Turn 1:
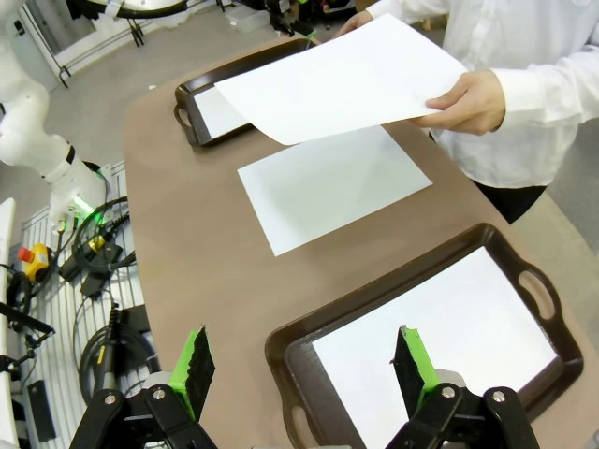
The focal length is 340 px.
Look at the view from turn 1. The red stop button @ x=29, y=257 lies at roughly seventy centimetres from the camera.
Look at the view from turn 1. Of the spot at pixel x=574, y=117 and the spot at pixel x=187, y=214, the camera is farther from the spot at pixel x=187, y=214.
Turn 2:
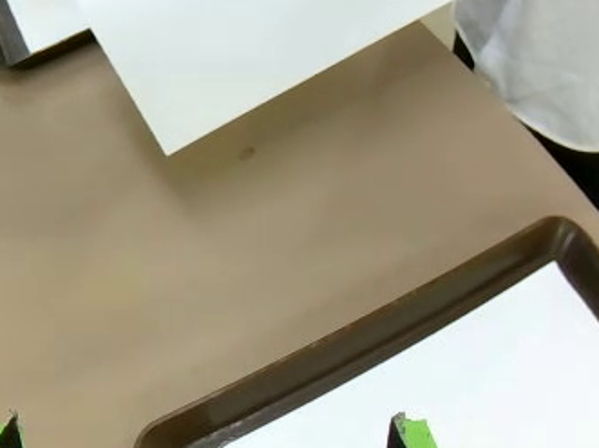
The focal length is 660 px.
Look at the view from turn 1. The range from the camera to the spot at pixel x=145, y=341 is sixty-one centimetres.
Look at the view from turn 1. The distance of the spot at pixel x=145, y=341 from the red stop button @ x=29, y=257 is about forty-five centimetres.
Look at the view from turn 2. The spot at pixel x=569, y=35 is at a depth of sixty-four centimetres.
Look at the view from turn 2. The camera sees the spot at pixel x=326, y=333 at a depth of forty-nine centimetres.
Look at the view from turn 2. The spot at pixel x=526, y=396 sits forty-five centimetres from the camera.
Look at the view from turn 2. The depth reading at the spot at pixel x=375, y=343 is forty-eight centimetres.
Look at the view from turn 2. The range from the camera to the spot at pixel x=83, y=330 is forty-nine centimetres.
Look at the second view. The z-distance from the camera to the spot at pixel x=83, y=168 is fifty-eight centimetres.
